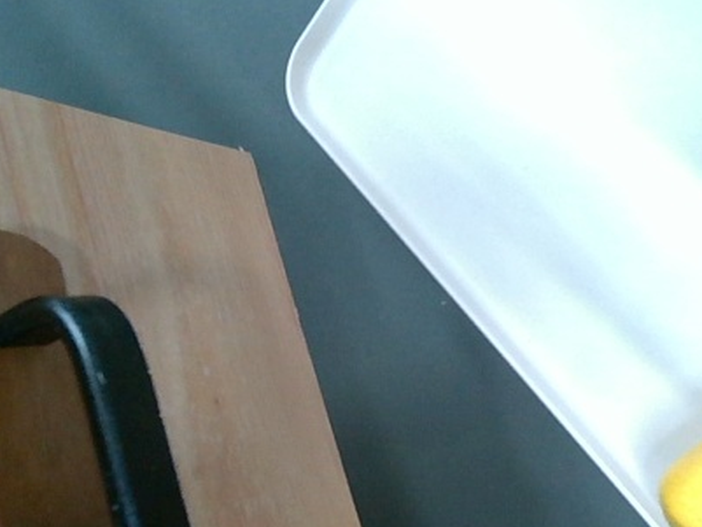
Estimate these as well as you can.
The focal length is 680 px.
Prompt: Find a handle. Give the pixel, then the depth in centimeters.
Response: (130, 424), 12.7 cm

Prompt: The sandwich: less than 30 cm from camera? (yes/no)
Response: I don't see the sandwich anywhere in the frame.

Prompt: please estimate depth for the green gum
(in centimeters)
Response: I can't find the green gum in this picture.

